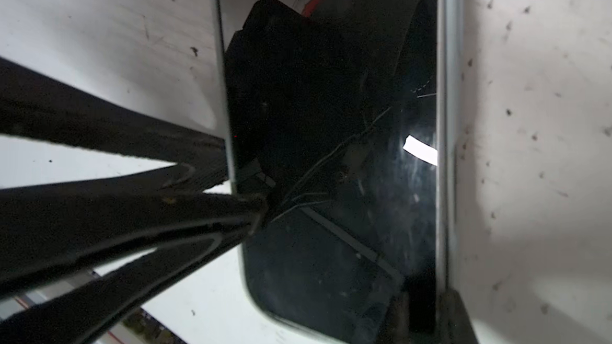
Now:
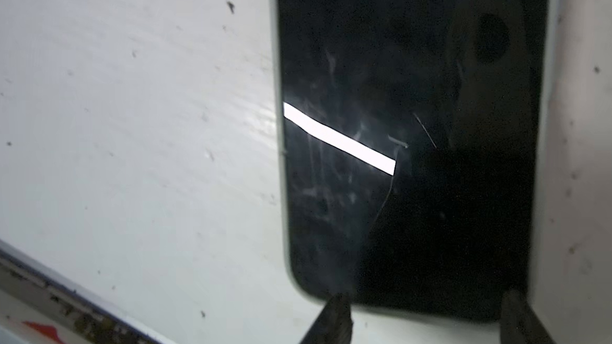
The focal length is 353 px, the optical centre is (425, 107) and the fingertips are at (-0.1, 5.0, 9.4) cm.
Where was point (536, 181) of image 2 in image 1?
[448, 220]
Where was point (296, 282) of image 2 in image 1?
[252, 296]
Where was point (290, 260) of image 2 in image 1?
[245, 275]
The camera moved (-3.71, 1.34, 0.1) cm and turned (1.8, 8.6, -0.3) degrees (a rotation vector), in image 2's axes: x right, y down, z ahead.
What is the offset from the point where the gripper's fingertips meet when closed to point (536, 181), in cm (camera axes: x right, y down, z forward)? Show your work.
In image 1: (448, 220)
Lens distortion: small
With the camera's turn undone = (448, 220) rotated by (-1.8, -8.6, 0.3) degrees = (394, 233)
Shift in x = 394 - 536 = -142 px
Pixels from centre = 394 - 425 = -31 px
Depth = (focal length · move right - pixels from centre · move ahead) / shift = (353 · (-3.71) - (-31) · 0.1) / (-142) = (-1309.63 - (-3.1)) / (-142) = -1306.53 / (-142) = 9.2 cm
Right of the camera = (x - centre x) · depth / focal length = (536 - 425) · 9.2 / 353 = 2.9 cm
Down from the camera = (y - centre y) · depth / focal length = (181 - 107) · 9.2 / 353 = 1.9 cm
Offset = (right, down, depth) - fingertips = (2.9, 1.9, 9.2) - (-0.1, 5.0, 9.4) = (3.0, -3.1, -0.2) cm
Is that point where the fingertips would close? no
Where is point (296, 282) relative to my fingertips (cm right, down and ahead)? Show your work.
In image 1: (252, 296)
Lens distortion: small
With the camera's turn undone = (252, 296) rotated by (-1.8, -8.6, 0.3) degrees = (175, 328)
Shift in x = 175 - 296 = -121 px
Pixels from centre = 175 - 425 = -250 px
Depth = (focal length · move right - pixels from centre · move ahead) / shift = (353 · (-3.71) - (-250) · 0.1) / (-121) = (-1309.63 - (-25)) / (-121) = -1284.63 / (-121) = 10.6 cm
Right of the camera ≈ -3.9 cm
Down from the camera ≈ 4.9 cm
Offset = (right, down, depth) - fingertips = (-3.9, 4.9, 10.6) - (-0.1, 5.0, 9.4) = (-3.8, -0.1, 1.2) cm
Is that point where the fingertips would close? maybe
